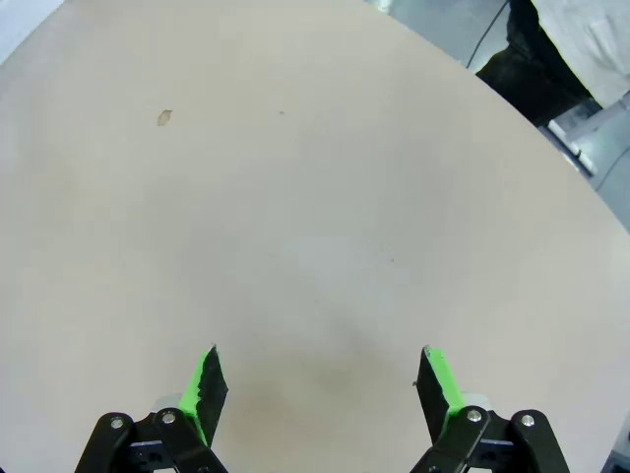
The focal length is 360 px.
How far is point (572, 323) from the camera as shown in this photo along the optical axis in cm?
28.2

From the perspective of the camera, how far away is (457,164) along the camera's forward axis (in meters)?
0.290

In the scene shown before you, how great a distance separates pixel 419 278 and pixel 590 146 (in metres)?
1.935

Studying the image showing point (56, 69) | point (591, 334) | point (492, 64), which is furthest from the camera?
point (492, 64)

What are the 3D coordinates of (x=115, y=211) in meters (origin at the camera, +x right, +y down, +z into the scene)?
(-0.154, -0.030, 0.242)

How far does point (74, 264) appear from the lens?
230mm

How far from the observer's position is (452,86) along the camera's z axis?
307 millimetres

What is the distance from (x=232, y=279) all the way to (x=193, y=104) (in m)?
0.148

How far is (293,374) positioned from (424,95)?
264mm

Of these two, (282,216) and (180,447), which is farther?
(282,216)

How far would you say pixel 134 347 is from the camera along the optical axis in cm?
22.7

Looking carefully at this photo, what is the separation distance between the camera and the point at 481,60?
56.97 inches

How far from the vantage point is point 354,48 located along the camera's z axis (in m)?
0.298

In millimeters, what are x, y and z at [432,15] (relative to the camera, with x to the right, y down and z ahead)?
(582, -1184, 1462)

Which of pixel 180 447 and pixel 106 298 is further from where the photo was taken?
pixel 106 298

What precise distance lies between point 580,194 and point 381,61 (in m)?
0.254

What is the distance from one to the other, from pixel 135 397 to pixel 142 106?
231 mm

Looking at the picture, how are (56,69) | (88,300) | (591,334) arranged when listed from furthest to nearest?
1. (591,334)
2. (56,69)
3. (88,300)

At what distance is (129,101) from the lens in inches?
10.22

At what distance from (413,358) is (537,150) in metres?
0.247

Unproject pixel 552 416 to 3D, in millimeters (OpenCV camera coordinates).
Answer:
(225, 158, 262)

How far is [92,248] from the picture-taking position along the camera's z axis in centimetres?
23.4

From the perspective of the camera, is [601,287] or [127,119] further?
[601,287]
